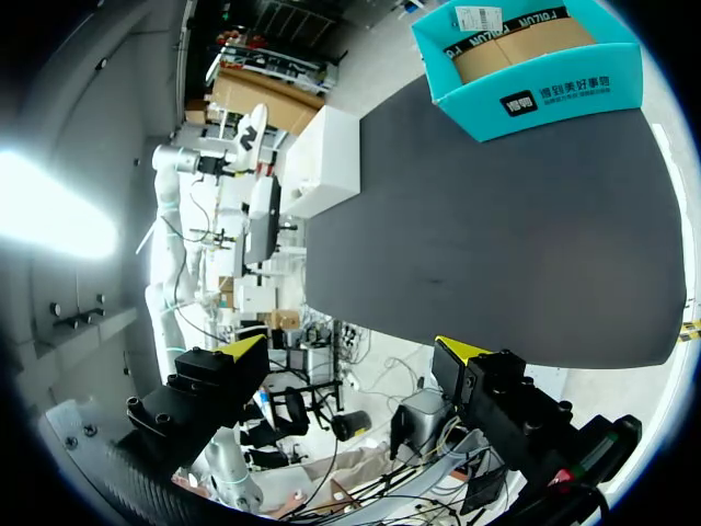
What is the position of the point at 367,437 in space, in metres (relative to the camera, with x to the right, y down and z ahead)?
(0.141, 1.658, 1.679)

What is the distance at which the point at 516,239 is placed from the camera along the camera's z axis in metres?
0.32

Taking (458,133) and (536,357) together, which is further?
(458,133)

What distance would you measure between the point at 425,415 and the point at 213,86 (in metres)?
5.53

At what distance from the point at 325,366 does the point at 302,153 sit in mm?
1845

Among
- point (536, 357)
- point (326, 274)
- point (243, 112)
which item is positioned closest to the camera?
point (536, 357)

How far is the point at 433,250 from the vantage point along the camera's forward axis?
472mm

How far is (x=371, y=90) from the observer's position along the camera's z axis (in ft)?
6.67

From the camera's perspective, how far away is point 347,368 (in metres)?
1.98

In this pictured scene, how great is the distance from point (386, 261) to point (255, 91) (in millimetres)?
3393

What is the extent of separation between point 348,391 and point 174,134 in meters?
5.86

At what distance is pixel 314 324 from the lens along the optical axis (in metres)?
2.35

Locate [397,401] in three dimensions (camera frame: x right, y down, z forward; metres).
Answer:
(0.333, 1.064, 1.472)

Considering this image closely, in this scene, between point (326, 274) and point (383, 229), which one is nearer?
point (383, 229)

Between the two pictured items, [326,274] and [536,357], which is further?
[326,274]

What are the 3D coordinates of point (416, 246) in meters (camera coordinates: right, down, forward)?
(0.146, -0.029, 0.512)

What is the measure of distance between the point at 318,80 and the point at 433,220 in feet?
11.64

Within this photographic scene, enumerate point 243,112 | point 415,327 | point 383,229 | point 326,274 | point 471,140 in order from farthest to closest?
point 243,112 > point 326,274 > point 383,229 > point 415,327 > point 471,140

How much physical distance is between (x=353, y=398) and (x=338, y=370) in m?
0.31

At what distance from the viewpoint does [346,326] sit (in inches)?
80.08

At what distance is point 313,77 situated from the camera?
8.851ft

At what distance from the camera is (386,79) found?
6.036 ft

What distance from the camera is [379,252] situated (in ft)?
2.02
